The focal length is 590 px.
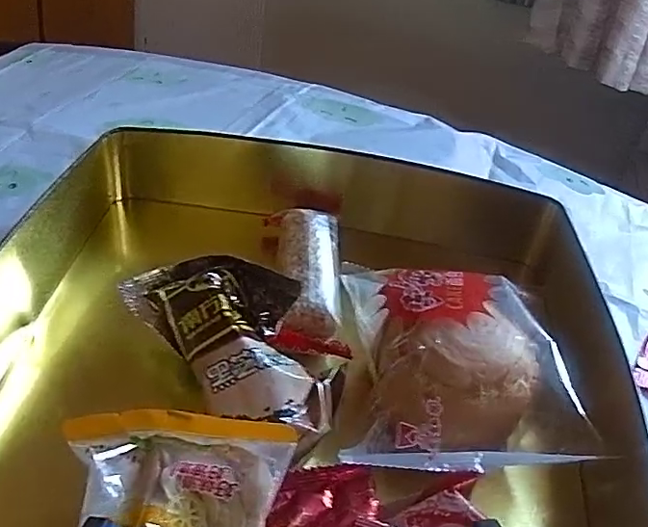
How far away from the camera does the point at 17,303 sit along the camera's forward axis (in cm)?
25.8

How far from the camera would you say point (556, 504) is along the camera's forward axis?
230mm

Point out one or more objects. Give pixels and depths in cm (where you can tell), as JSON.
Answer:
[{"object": "round bun", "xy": [448, 371], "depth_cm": 22.3}, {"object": "slim clear tube-shaped packet", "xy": [310, 274]}, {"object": "yellow-topped clear pastry packet", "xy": [190, 516]}]

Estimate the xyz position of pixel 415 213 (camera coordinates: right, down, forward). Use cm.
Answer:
(5.5, -3.1, 35.7)

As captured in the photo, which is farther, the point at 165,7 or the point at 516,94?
the point at 165,7

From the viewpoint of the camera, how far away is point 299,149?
34.2 centimetres

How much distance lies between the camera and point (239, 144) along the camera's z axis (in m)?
0.34

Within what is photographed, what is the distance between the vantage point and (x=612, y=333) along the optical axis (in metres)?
0.25

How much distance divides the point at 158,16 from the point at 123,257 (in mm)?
1538

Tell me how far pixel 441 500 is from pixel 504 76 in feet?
4.39

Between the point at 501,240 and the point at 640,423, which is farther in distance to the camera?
the point at 501,240

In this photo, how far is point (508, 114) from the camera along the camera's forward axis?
1.40 m

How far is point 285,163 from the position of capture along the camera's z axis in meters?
0.35

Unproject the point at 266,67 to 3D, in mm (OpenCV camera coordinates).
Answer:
(-153, -552, 1591)

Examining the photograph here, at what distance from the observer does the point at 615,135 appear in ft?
4.29

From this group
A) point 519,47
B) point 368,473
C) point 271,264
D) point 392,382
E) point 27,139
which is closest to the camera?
point 368,473

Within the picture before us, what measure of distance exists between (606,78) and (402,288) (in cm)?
93.0

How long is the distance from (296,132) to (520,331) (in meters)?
0.29
